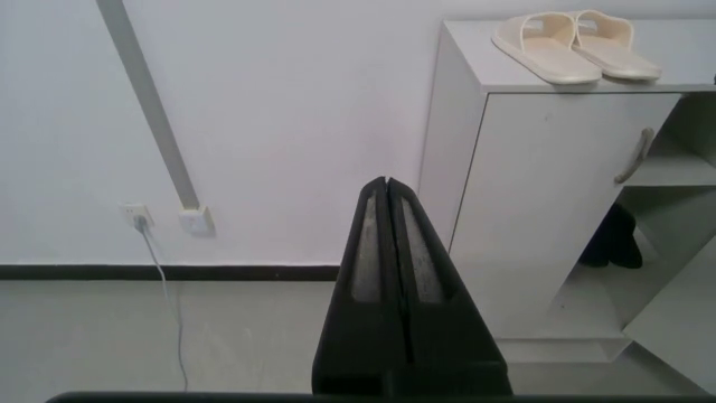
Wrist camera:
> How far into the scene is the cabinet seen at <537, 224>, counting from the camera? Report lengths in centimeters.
56.8 cm
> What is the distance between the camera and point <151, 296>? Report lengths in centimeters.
100.1 cm
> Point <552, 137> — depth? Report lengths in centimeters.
46.0 cm
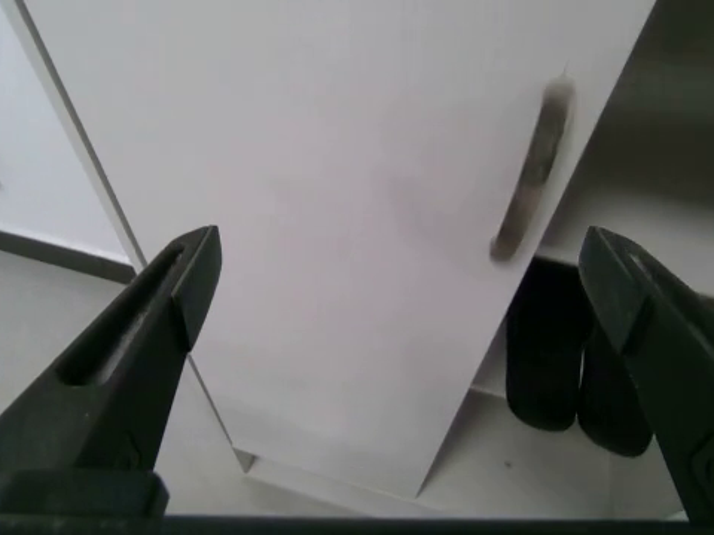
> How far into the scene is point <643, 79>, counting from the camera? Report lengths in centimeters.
37.3 cm
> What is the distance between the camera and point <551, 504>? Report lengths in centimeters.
59.6 cm
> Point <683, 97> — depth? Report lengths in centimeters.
36.5 cm
